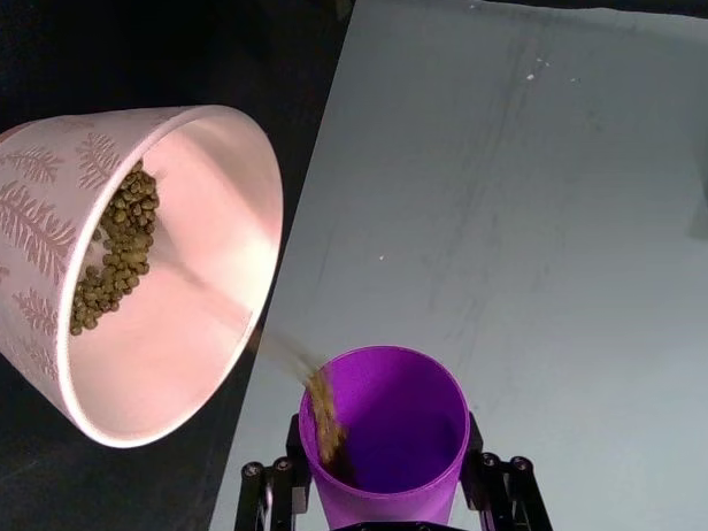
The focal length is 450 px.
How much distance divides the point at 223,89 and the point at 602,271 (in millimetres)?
587

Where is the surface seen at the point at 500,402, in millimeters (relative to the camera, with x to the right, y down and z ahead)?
(221, 208, 684)

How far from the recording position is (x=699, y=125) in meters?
0.619

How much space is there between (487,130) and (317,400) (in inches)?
24.33

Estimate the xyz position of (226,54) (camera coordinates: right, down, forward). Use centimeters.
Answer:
(-7.7, -12.8, 27.2)

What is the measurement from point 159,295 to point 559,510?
0.692 metres

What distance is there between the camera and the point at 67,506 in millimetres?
257

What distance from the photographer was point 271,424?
2.529ft

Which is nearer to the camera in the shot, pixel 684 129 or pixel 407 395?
pixel 407 395

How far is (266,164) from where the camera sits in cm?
20.4

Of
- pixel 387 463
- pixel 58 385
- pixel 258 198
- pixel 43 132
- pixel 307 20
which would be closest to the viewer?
pixel 58 385

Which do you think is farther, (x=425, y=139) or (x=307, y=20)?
(x=425, y=139)

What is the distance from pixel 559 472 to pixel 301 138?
0.610 meters

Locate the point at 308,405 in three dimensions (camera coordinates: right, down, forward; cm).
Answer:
(-1.5, 4.7, 15.1)

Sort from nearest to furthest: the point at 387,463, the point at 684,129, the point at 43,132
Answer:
1. the point at 43,132
2. the point at 387,463
3. the point at 684,129

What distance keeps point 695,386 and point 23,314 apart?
0.777 metres

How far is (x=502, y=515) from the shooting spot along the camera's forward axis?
11.9 centimetres

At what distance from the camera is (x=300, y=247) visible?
749 mm

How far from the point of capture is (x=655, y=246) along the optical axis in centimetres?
63.5

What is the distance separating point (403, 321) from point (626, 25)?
531mm

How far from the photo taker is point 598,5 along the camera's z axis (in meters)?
0.605

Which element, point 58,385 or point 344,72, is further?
point 344,72

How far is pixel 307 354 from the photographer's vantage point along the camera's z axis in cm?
75.2
